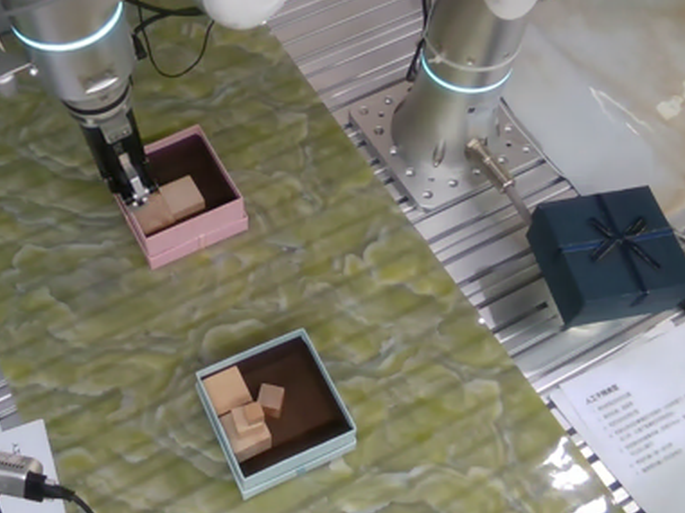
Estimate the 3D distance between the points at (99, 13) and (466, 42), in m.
0.523
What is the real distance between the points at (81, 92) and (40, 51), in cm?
5.5
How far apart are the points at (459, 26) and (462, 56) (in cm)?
4.6
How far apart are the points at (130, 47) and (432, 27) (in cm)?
47.2
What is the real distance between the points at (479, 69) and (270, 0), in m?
0.486
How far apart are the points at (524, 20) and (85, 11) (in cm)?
58.8
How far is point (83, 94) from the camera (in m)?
0.776
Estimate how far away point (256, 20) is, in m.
0.687
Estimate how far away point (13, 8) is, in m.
0.687
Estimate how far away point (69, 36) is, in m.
0.709
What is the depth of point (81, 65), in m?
0.743
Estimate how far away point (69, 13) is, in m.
0.688
